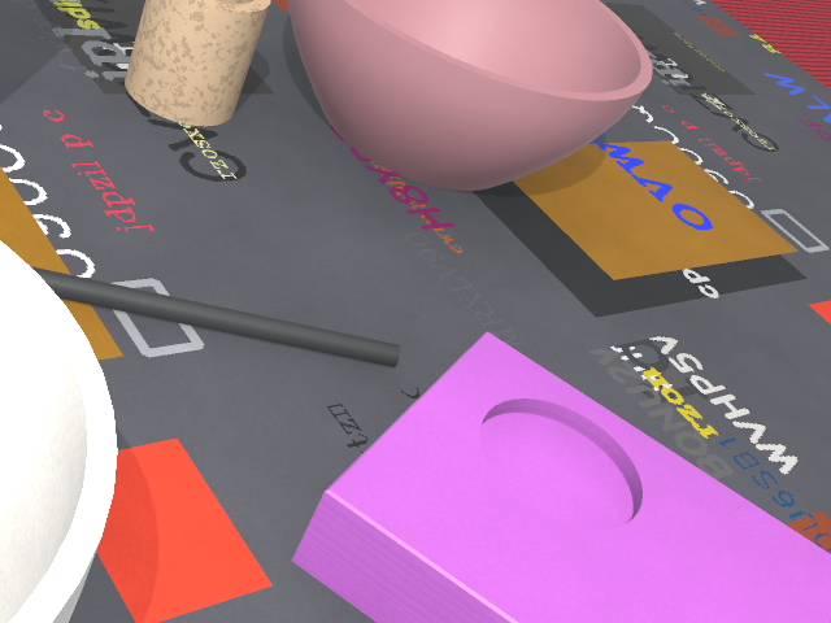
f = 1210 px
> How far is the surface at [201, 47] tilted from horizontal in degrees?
90°
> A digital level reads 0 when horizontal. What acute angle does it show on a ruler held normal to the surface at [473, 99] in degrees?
14°
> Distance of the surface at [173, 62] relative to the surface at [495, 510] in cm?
15.4 centimetres
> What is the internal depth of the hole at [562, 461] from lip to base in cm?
0.4 centimetres
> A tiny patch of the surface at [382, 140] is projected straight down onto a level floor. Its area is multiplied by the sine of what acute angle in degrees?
36°
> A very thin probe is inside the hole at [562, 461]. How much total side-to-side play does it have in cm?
3.4 centimetres
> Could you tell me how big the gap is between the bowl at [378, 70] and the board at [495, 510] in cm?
6.9 centimetres
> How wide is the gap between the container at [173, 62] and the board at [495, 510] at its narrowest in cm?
10.6 centimetres
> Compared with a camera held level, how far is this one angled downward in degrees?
33°
